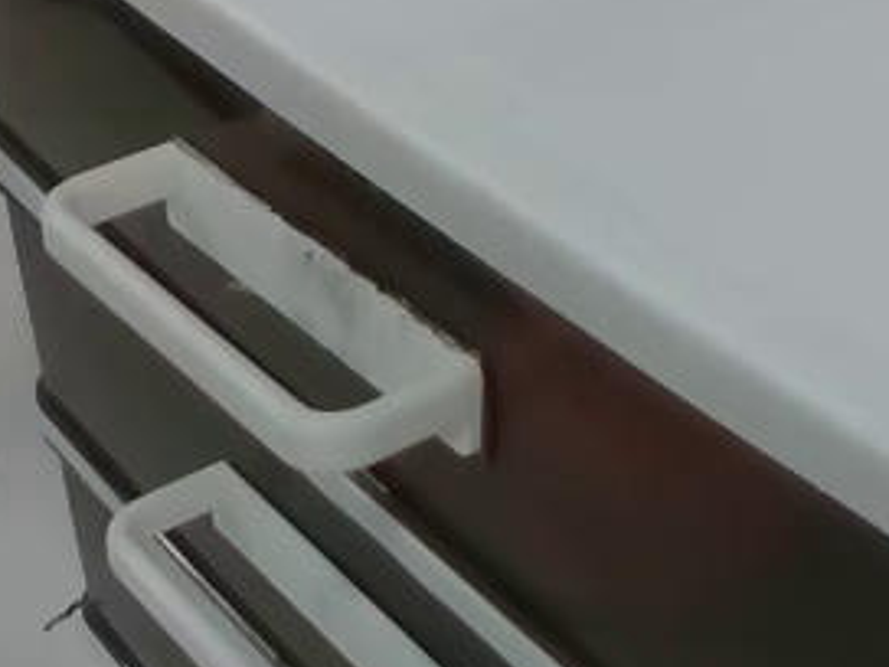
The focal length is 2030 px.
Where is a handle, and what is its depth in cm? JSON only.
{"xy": [429, 380], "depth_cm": 35.3}
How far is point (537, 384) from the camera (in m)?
0.334
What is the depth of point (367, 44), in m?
0.354
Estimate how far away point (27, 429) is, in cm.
71.5
